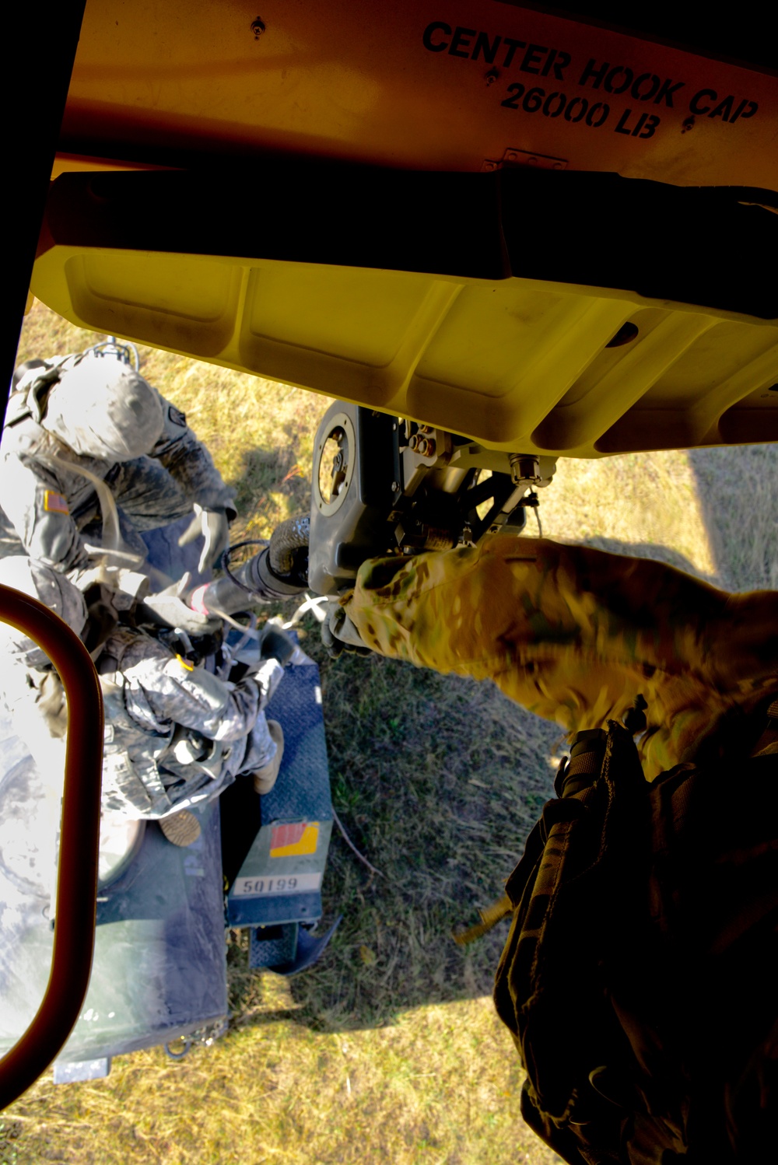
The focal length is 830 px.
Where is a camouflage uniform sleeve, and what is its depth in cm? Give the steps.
Pixel: (185, 694)
Endpoints: (121, 668), (255, 722)
Span in pixels = √((255 - 121)² + (722 - 668)²) = 144 px
True span ≈ 33.0 cm
Depth = focal length × true span / span in pixels = 830 × 33.0 / 144 = 190.2 cm
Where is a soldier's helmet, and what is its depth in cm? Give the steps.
Pixel: (105, 411)
Endpoints: (50, 393), (162, 429)
Span in pixels = √((162 - 50)² + (429 - 393)²) = 118 px
True span ≈ 28.4 cm
Depth = focal length × true span / span in pixels = 830 × 28.4 / 118 = 199.8 cm
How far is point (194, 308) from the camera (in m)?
1.059
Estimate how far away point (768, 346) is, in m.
1.075
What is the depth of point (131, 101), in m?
0.858
